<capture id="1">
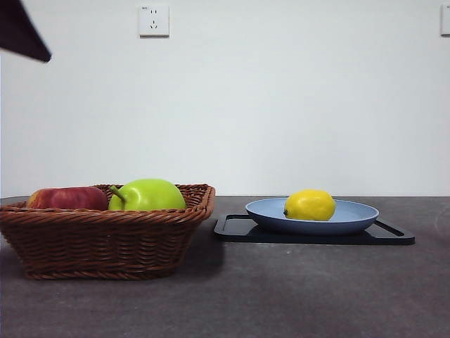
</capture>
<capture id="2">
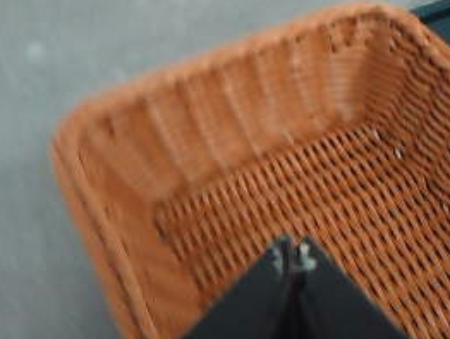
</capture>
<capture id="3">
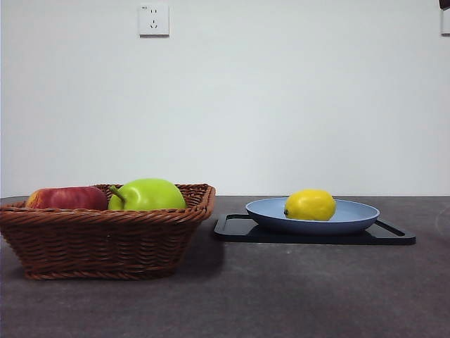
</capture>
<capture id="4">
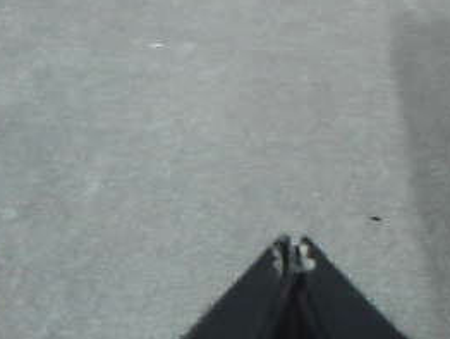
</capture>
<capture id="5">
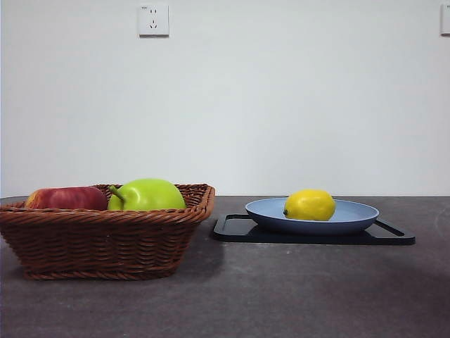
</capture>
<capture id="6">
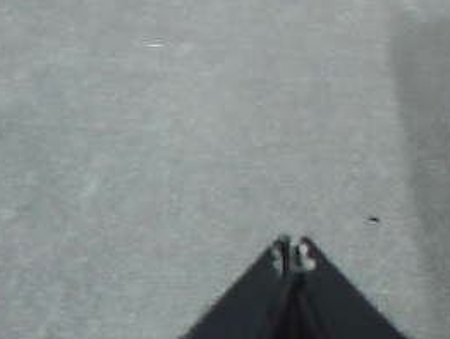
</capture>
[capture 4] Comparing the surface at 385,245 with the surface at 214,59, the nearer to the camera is the surface at 385,245.
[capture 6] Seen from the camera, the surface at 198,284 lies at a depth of 0.277 meters.
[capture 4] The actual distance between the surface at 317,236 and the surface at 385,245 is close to 0.026 meters.
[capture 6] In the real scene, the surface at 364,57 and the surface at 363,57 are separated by 0.001 meters, point to point.
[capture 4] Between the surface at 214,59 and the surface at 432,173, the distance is 0.129 meters.
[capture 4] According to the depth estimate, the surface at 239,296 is 0.108 meters from the camera.
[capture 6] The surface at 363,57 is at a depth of 0.390 meters.
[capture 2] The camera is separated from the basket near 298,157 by 0.408 meters.
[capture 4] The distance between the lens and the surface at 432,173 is 0.320 meters.
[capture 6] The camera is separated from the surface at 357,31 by 0.411 meters.
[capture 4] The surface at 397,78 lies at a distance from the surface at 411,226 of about 0.103 meters.
